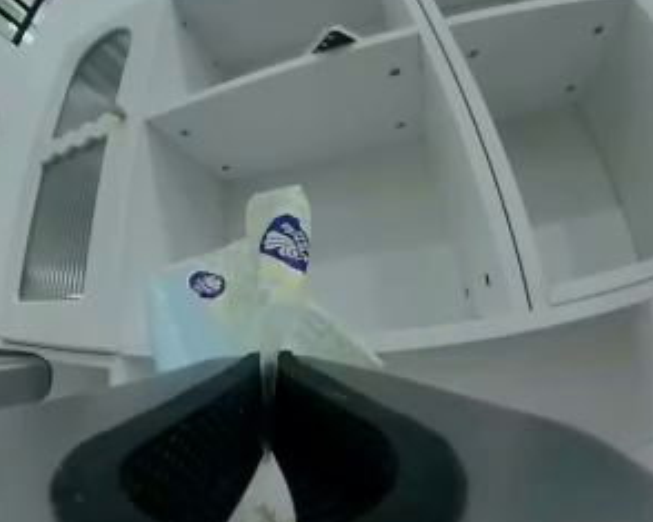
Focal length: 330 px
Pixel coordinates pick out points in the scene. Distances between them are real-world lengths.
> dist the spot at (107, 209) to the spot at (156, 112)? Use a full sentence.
The spot at (156, 112) lies at a distance from the spot at (107, 209) of about 15.4 centimetres.
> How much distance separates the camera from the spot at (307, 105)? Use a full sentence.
The camera's distance to the spot at (307, 105) comes out to 42.4 centimetres.
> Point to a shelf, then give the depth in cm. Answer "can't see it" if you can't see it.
(296, 89), 38.9 centimetres
